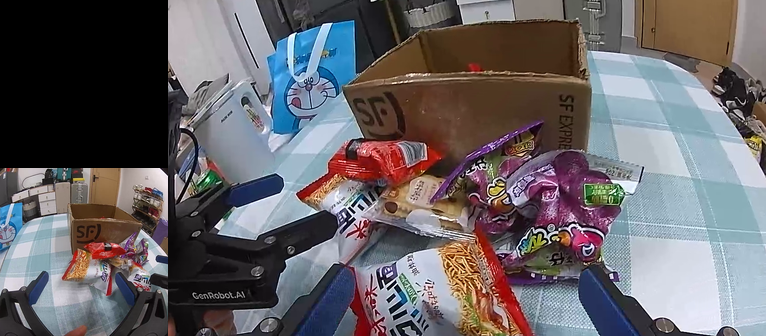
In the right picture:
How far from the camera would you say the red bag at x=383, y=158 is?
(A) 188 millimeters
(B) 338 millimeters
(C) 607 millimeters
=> (A)
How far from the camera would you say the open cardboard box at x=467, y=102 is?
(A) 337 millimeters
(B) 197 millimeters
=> (B)
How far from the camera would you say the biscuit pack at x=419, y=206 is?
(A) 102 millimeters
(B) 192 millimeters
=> (B)
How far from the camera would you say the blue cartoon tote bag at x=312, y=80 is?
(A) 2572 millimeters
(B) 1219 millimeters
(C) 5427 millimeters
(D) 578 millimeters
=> (D)
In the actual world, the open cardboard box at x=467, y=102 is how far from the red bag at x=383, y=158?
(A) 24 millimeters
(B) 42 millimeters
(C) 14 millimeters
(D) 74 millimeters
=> (D)
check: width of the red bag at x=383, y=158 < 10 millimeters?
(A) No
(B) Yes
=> (A)
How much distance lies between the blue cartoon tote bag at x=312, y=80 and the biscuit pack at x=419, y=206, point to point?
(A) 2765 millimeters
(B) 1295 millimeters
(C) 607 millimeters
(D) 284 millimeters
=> (C)
